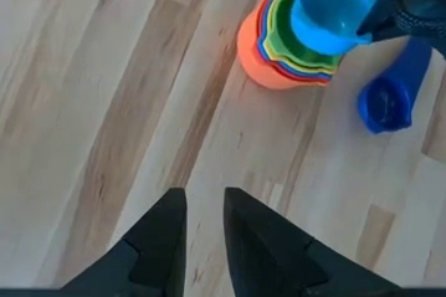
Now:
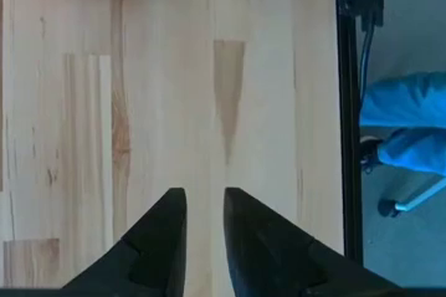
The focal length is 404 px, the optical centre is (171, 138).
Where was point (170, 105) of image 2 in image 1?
hidden
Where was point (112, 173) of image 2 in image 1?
hidden
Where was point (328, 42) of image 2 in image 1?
out of view
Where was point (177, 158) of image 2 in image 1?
out of view
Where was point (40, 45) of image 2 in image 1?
[231, 155]
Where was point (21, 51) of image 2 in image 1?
[215, 155]
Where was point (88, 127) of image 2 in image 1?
hidden
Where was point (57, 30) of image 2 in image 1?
[250, 148]
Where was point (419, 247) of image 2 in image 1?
out of view
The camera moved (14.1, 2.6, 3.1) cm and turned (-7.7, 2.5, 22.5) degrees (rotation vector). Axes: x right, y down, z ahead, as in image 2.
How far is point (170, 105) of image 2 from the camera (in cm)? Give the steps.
Same point in image 1: hidden, so can't triangulate
Depth ≈ 36.0 cm
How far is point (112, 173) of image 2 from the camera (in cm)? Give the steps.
Same point in image 1: hidden, so can't triangulate
Depth ≈ 34.5 cm
